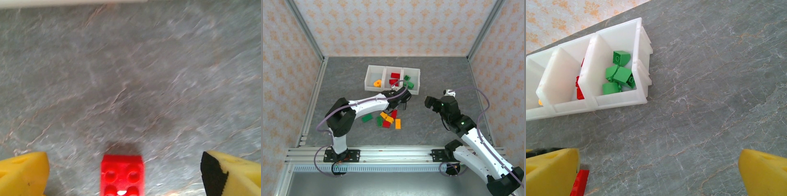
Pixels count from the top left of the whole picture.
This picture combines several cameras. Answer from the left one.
Ignoring sideways offset, the red brick at [122, 179] is ahead of the fingertips along the tool axis by 24 mm.
Lining up the fingers on the red brick at [122, 179] means moving them 0 mm to the left and 43 mm down.
